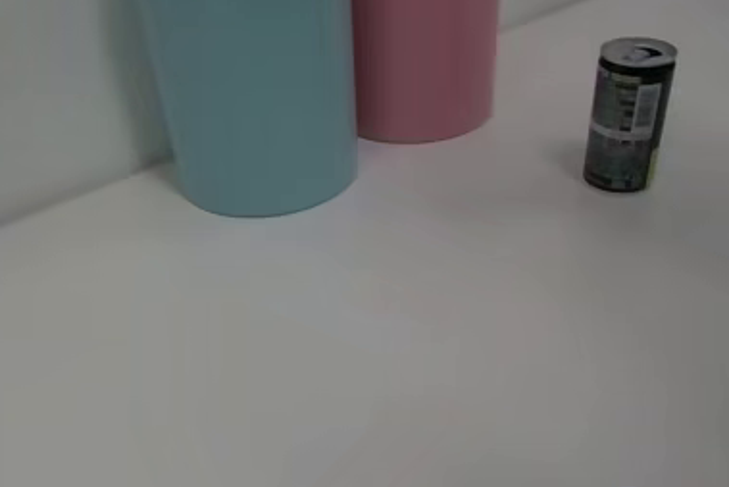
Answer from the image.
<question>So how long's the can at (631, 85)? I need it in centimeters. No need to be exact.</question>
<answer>11</answer>
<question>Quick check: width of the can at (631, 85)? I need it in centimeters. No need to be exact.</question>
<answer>5</answer>
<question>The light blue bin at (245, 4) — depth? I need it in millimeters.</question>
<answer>463</answer>
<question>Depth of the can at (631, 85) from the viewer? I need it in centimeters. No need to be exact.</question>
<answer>52</answer>
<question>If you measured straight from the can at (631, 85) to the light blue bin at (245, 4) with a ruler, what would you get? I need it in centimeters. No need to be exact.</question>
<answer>27</answer>
